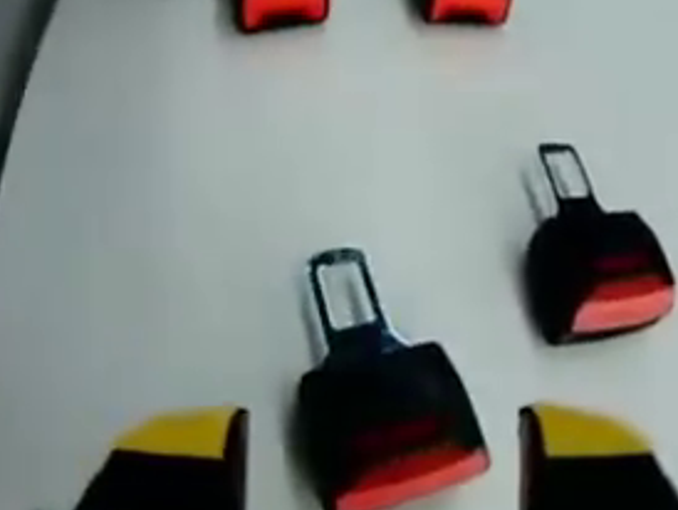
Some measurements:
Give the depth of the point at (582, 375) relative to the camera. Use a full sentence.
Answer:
In camera coordinates, the point at (582, 375) has a depth of 18.0 centimeters.
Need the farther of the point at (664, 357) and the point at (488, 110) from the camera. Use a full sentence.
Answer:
Of the point at (664, 357) and the point at (488, 110), the one sitting further away is the point at (488, 110).
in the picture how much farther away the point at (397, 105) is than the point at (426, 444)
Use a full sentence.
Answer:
The distance from the camera to the point at (397, 105) minus the distance to the point at (426, 444) comes out to 9.6 centimeters.
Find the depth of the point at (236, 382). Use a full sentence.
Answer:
The scene depth at the point at (236, 382) is 17.2 centimeters.
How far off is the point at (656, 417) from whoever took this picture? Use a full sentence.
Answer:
From where the picture was taken, the point at (656, 417) is about 17.2 centimeters away.
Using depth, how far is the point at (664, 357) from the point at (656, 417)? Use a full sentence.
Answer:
The segment joining the point at (664, 357) and the point at (656, 417) has a length of 2.6 centimeters.
